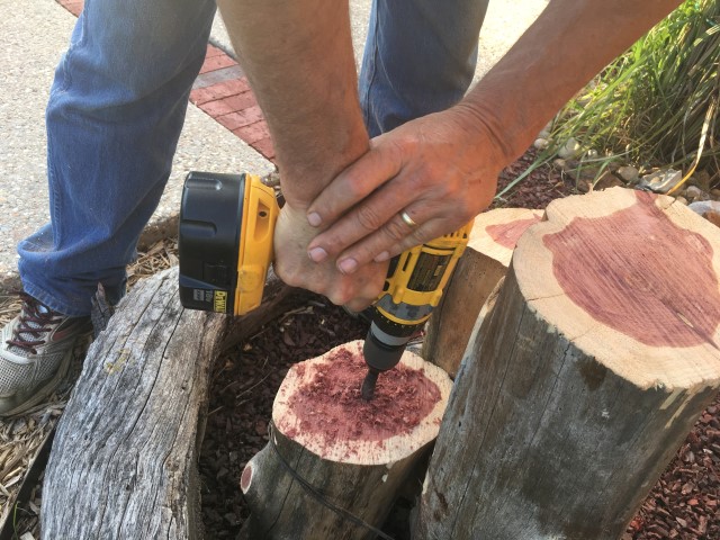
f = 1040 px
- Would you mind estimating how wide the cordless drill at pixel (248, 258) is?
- 0.104 m
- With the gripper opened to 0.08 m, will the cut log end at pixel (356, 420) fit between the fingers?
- No
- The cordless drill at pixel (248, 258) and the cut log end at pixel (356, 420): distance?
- 0.224 m
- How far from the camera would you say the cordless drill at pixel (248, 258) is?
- 0.908 m
